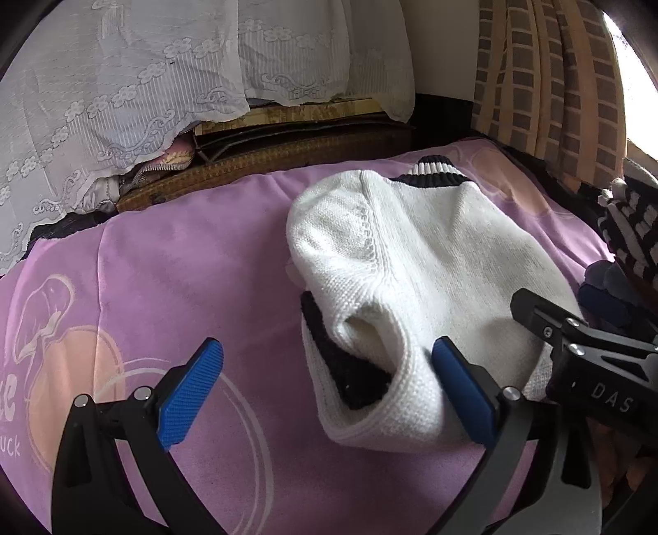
1. Could you estimate how far the point at <503, 261> is from the camera?
13.7 cm.
2. Find the distance between the point at <282, 311> and the camera.
16.4 cm.
3. From where this photo was taken, how far away is the point at <417, 379>?
7.4 cm.
